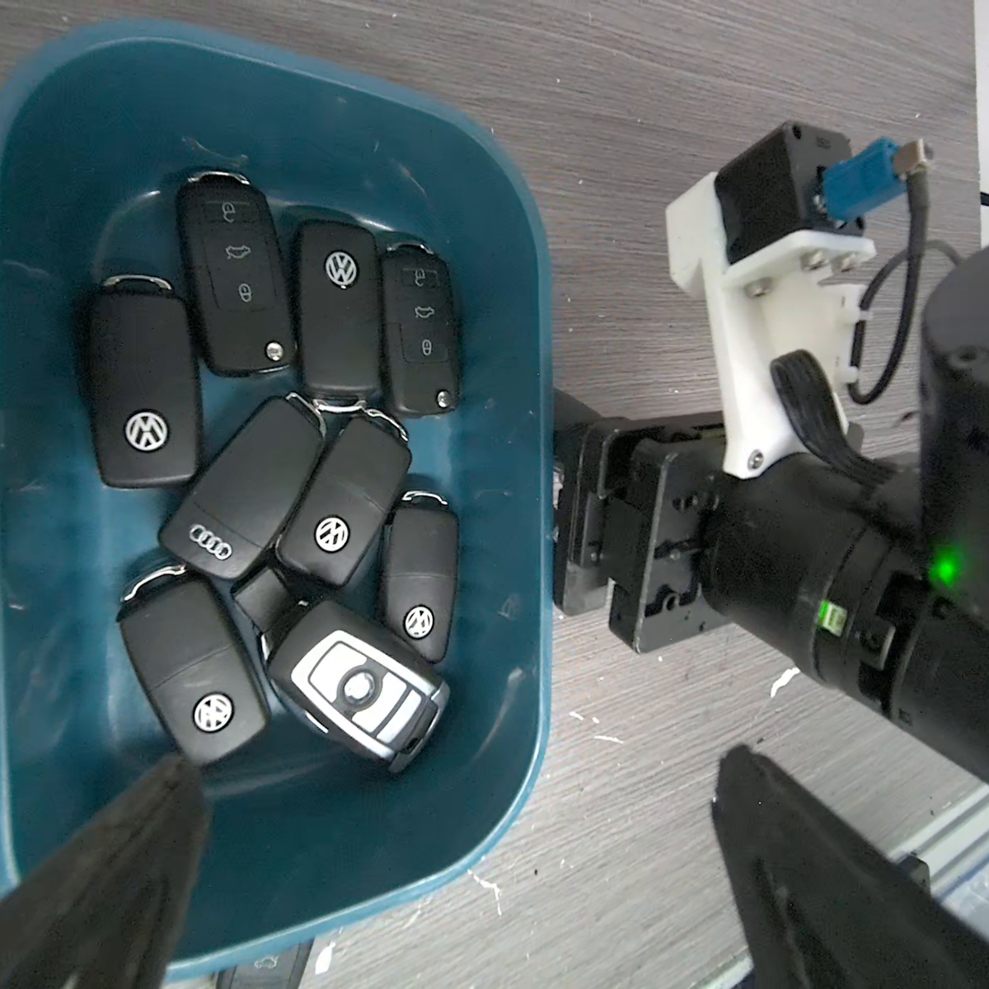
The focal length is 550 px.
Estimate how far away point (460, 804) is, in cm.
20.6
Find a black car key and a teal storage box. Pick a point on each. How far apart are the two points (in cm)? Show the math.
Black car key: pixel (227, 224), depth: about 19.4 cm
Teal storage box: pixel (145, 100), depth: about 16.3 cm
Difference in the image plane: about 2.4 cm
Depth difference = 19.4 - 16.3 = 3.1 cm
Total distance = sqrt(difference in the image plane^2 + depth difference^2) = sqrt(2.4^2 + 3.1^2) = 3.9 cm
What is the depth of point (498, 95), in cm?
26.8
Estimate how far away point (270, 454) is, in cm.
20.1
